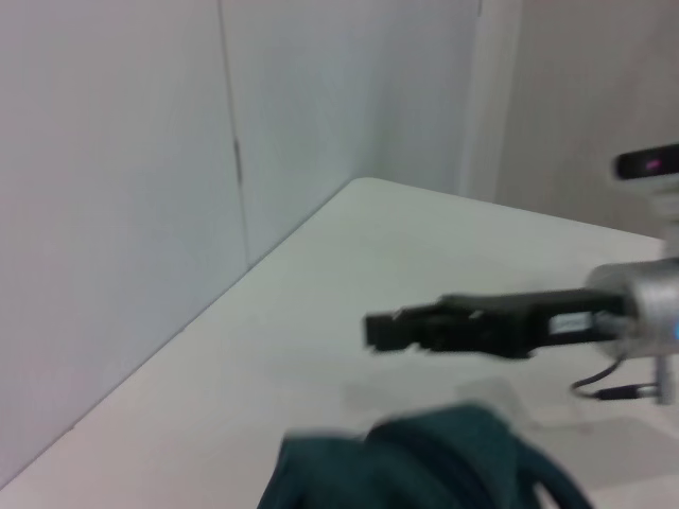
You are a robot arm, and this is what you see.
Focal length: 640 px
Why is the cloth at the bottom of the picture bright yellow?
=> The cloth isn't bright yellow; it's a dark teal color.
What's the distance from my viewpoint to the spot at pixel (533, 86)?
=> 130.5 cm
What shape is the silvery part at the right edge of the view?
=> Rounded, like a cylinder
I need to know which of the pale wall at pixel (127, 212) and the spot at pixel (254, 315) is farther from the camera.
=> the spot at pixel (254, 315)
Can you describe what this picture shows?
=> A blurry black and silver device reaches in from the right over a white surface beside pale walls, with dark fabric at the bottom.
